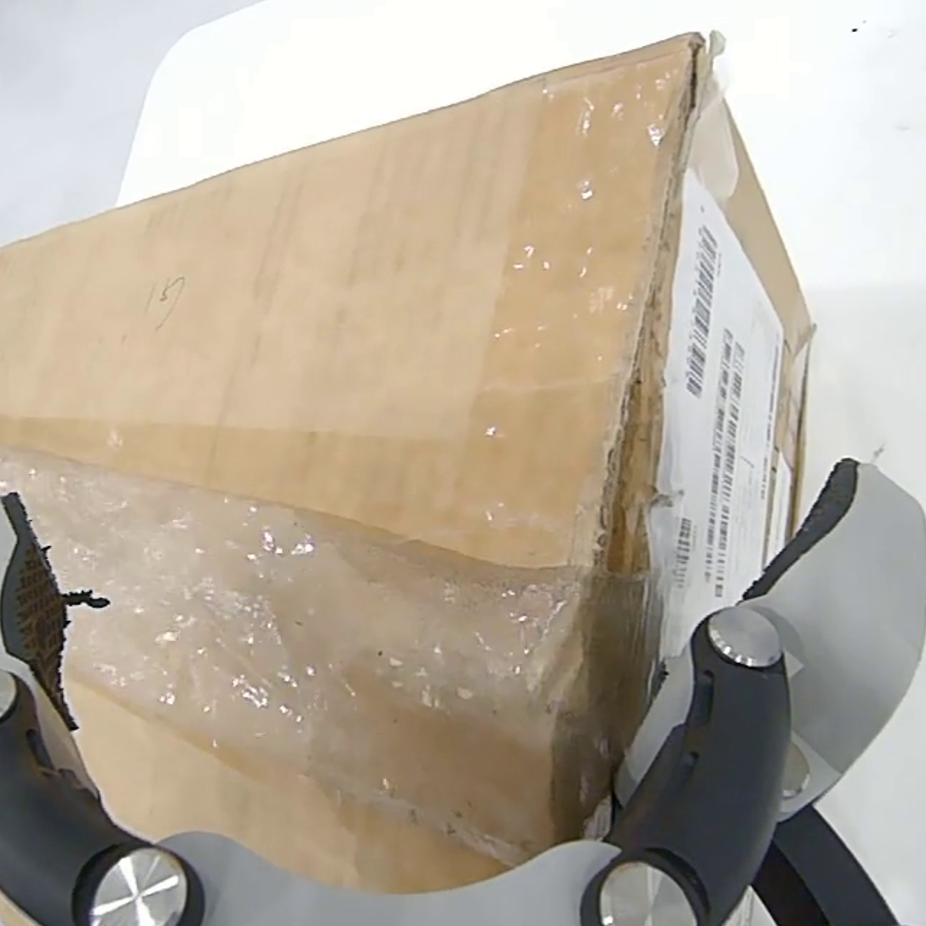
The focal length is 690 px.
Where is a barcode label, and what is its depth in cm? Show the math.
Pixel: (707, 242)
Endpoints: (696, 396), (709, 230)
Apparent span = √((709 − 696)² + (396 − 230)²) = 167 px
Real span ≈ 3.2 cm
Depth = focal length × real span / apparent span = 690 × 3.2 / 167 = 13.2 cm
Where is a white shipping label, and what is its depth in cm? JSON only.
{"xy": [707, 527], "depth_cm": 14.0}
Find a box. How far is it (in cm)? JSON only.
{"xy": [406, 432], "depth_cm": 14.0}
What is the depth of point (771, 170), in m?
0.26
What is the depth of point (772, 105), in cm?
26.4
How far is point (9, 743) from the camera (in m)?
0.08
